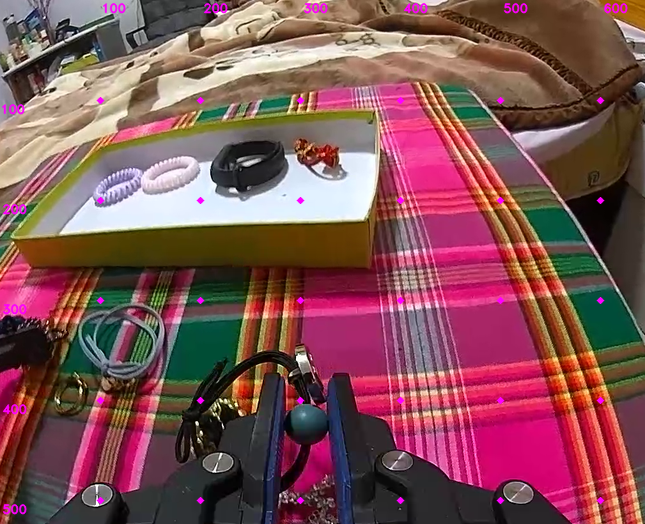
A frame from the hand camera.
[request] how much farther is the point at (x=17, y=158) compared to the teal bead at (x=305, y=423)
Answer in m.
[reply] 0.539 m
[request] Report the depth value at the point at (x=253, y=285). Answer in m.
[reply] 0.217 m
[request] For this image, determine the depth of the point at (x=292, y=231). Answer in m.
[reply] 0.202 m
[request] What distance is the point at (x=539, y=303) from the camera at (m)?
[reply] 0.181 m
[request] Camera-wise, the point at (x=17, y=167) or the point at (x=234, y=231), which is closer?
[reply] The point at (x=234, y=231)
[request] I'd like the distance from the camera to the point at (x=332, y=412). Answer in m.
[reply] 0.099 m
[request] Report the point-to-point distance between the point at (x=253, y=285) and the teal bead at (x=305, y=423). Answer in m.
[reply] 0.120 m
